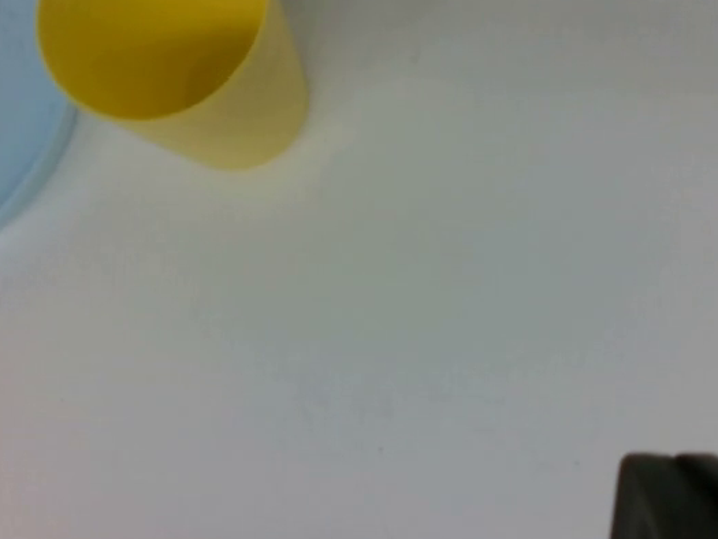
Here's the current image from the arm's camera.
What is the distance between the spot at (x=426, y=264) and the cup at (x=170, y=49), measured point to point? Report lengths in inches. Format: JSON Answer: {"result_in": 5.2}
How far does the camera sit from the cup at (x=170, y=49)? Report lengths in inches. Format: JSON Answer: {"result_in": 12.8}
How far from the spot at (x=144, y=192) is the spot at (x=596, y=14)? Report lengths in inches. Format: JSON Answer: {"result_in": 8.0}
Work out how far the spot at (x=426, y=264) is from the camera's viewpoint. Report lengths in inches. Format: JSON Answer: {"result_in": 13.2}
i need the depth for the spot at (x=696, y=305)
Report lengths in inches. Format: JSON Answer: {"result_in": 12.3}
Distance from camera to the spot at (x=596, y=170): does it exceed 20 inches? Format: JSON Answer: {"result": false}
